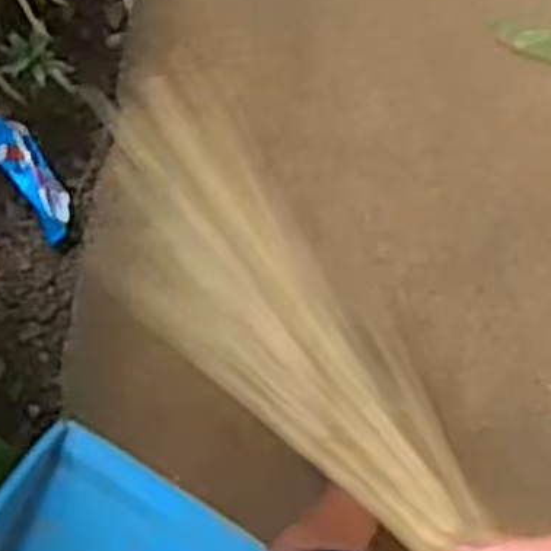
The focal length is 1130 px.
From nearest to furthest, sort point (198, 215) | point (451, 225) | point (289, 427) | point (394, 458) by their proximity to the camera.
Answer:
point (394, 458) → point (289, 427) → point (198, 215) → point (451, 225)

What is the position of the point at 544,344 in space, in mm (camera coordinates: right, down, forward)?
(301, 79, 1302)

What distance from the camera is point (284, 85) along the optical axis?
1.348 meters

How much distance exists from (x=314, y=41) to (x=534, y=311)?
0.400 m

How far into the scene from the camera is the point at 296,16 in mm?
1353

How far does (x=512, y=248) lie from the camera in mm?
1312

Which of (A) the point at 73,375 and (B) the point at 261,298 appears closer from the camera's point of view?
(B) the point at 261,298

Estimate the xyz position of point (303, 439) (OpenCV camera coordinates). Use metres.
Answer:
(0.019, 0.109, 0.749)

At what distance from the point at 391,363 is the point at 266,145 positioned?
2.111 feet

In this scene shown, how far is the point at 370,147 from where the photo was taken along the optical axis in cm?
132.3

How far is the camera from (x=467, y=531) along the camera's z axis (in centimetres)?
63.0

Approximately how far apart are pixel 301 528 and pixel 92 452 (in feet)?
0.759

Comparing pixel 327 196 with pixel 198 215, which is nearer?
pixel 198 215

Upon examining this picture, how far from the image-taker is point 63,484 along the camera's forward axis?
112.0 cm

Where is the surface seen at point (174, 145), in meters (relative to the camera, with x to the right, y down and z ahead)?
(-0.085, -0.109, 0.952)

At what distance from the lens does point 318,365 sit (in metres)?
0.762

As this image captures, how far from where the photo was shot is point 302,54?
4.418ft

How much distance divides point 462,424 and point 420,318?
0.131 meters

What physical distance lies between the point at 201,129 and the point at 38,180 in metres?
0.462

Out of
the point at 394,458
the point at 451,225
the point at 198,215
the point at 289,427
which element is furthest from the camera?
the point at 451,225

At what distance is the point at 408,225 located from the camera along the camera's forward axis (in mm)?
1320

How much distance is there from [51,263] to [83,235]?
5.5 cm
